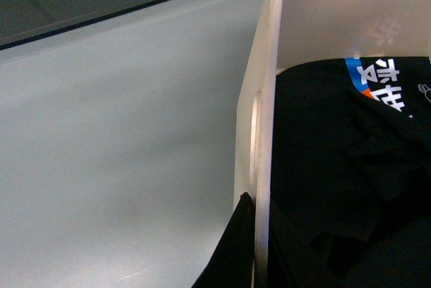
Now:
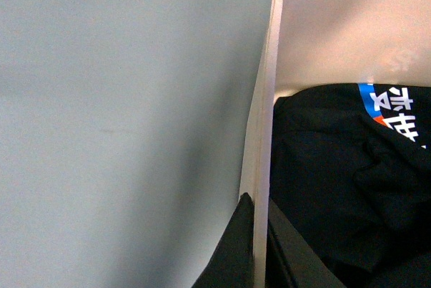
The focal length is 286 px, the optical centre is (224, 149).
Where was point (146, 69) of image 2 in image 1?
[121, 48]
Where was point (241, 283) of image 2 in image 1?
on the gripper
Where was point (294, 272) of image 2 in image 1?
on the gripper
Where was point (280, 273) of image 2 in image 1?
on the gripper
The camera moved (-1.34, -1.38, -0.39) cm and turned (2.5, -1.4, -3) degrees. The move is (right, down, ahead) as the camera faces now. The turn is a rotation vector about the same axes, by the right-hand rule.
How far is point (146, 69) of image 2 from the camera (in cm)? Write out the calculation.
In image 1: (121, 48)
Lens distortion: small
Corrected for the turn = (121, 48) rotated by (-2.5, 1.4, 3) degrees = (135, 58)
Parallax in x = 135 - 146 = -11 px
Pixels from centre = 135 - 224 = -89 px
Depth = (focal length * move right - pixels from centre * move ahead) / parallax = (286 * (-1.34) - (-89) * (-0.39)) / (-11) = (-383.24 - 34.71) / (-11) = -417.95 / (-11) = 38.0 cm
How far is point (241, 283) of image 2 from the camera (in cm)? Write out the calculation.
In image 1: it moves with the camera, so can't triangulate
Depth: about 6.2 cm
